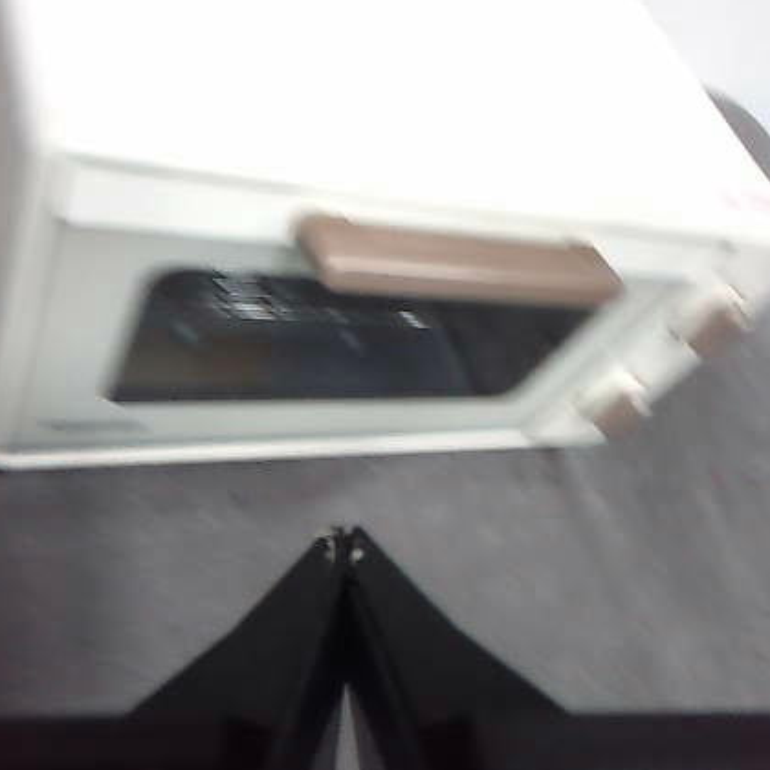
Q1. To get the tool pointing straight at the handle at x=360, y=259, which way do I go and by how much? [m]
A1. The offset is 0.004 metres right and 0.017 metres up.

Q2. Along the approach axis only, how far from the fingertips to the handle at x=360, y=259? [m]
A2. 0.158 metres along the approach axis.

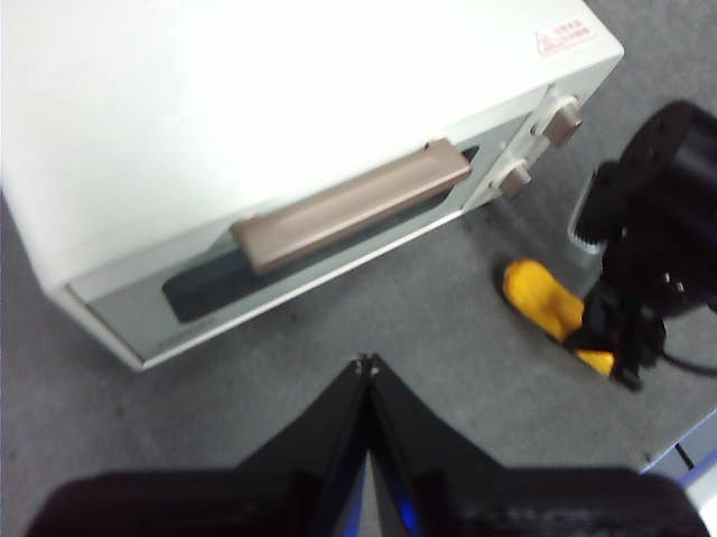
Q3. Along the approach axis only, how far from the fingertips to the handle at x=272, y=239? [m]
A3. 0.136 metres along the approach axis.

